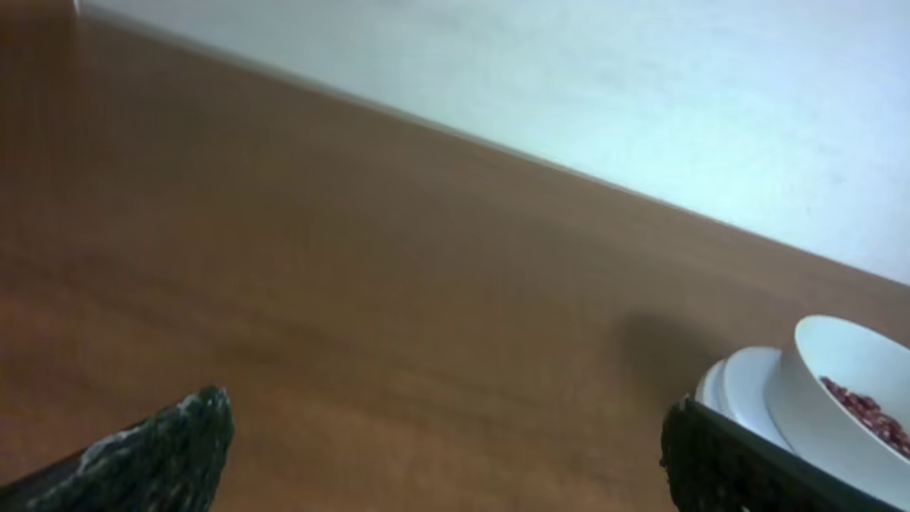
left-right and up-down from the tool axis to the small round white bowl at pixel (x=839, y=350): right: 0.253 m and down: 0.115 m
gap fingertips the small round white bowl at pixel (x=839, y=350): 0.327 m
